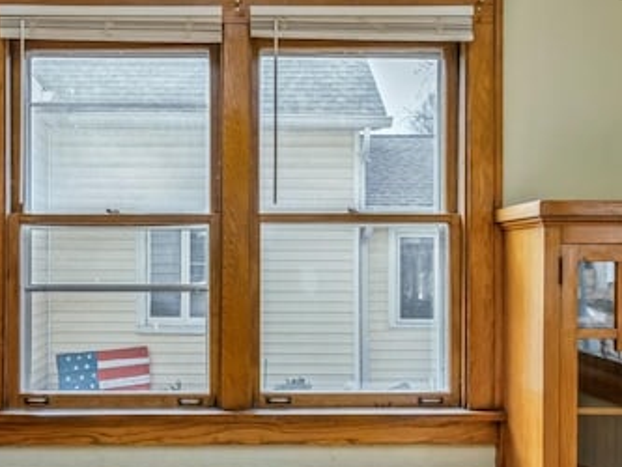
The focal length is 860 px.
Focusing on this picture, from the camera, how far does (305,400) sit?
3.15 metres

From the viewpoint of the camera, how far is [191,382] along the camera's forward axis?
3148 millimetres

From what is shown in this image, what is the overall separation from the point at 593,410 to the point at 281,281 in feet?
3.77

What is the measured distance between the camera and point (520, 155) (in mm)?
3237

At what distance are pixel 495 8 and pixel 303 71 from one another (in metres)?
0.72

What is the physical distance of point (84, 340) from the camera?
3.13m

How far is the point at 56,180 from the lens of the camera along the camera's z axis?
316 cm

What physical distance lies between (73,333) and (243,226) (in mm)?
745

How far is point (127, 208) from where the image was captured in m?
3.16

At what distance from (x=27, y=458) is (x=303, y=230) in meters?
1.30

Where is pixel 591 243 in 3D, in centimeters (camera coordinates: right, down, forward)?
(89, 4, 283)

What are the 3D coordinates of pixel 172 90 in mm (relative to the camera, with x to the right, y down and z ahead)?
(-514, -526, 3211)

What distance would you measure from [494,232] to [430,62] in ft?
2.22

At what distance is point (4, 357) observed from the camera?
120 inches

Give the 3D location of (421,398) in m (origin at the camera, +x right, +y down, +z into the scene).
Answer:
(0.40, 0.61, 3.19)

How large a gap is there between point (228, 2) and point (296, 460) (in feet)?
5.48

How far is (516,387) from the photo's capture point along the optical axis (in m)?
3.05

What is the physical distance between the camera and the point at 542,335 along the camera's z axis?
111 inches
